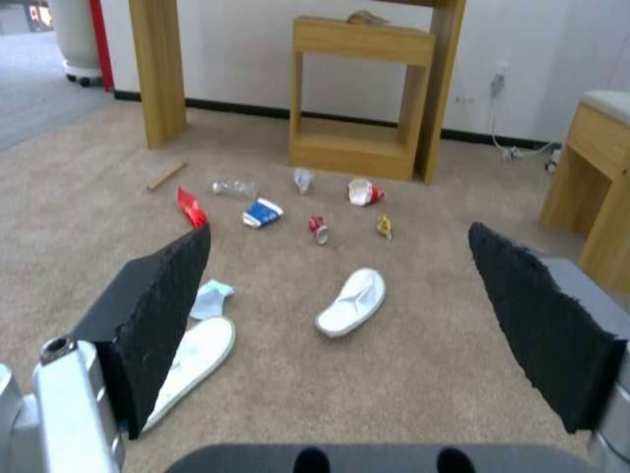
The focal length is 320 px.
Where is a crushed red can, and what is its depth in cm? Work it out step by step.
Position in the image: (315, 222)
Opposite edges: (312, 215), (326, 243)
Span in the image = √((326 - 312)² + (243 - 215)²) = 31 px
Real span ≈ 10.6 cm
Distance = focal length · real span / span in the image = 320 · 10.6 / 31 = 109.4 cm
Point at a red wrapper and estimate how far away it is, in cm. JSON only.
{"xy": [187, 201], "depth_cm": 110.5}
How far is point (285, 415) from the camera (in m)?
0.62
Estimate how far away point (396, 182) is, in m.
1.47
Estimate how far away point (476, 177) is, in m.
1.60
